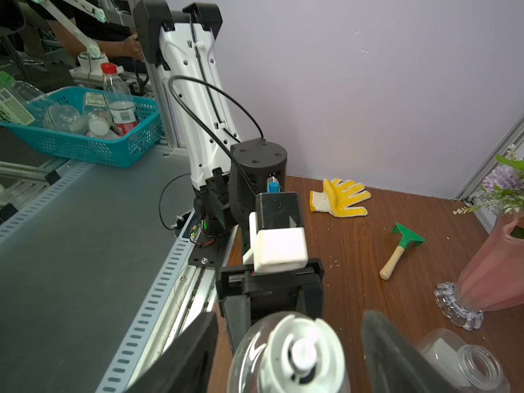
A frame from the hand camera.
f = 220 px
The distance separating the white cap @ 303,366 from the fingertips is 1.8 cm.
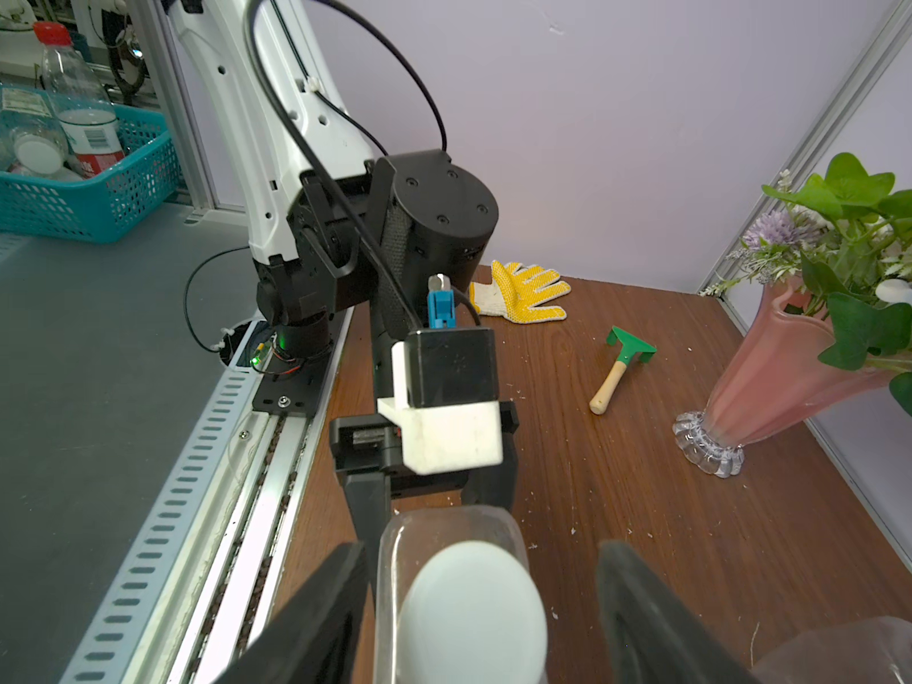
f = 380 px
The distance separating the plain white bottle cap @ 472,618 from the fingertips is 1.1 cm.
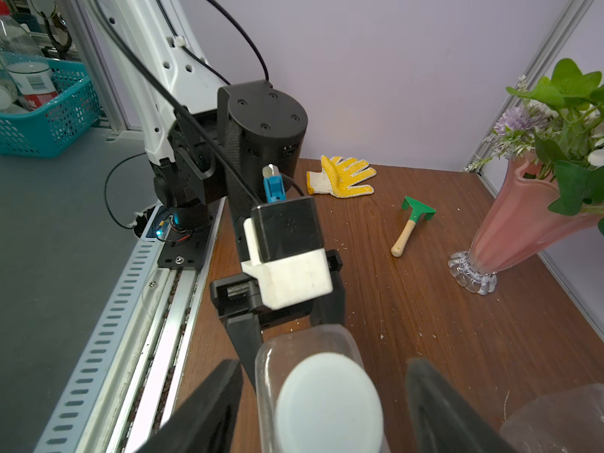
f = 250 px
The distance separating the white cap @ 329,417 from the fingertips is 1.7 cm.
